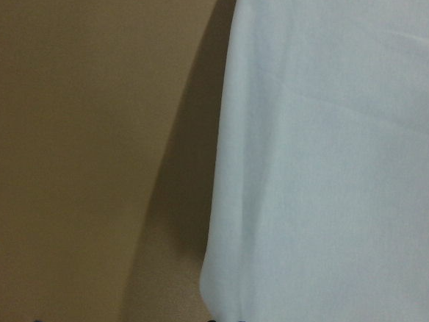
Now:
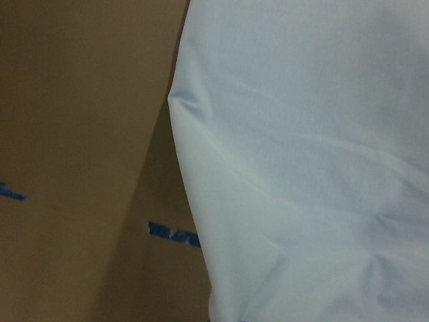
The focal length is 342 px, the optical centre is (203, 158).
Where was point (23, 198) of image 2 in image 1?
out of view
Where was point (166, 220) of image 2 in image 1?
[63, 320]
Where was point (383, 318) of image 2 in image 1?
out of view
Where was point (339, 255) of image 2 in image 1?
out of view
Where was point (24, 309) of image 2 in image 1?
out of view
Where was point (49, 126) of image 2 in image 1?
out of view
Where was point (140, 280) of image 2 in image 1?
out of view
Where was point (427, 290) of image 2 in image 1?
out of view
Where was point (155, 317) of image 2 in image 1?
out of view
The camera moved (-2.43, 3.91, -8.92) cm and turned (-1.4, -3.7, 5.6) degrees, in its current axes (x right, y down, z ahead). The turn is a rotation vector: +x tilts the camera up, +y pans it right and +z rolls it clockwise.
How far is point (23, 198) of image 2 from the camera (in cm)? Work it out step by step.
In image 1: out of view, so can't triangulate
Estimated depth ≈ 27.1 cm
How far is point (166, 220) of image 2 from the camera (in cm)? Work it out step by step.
In image 1: (63, 320)
Lens distortion: small
Corrected for the turn = (63, 320) rotated by (1.4, 3.7, -5.6) degrees = (105, 318)
Disparity in y = 318 - 220 = 98 px
Pixels from centre = 318 - 158 = 160 px
Depth = (focal length × move down - pixels from centre × move ahead) / disparity = (342 × 3.91 - 160 × (-8.92)) / 98 = (1337.22 - (-1427.2)) / 98 = 2764.42 / 98 = 28.2 cm
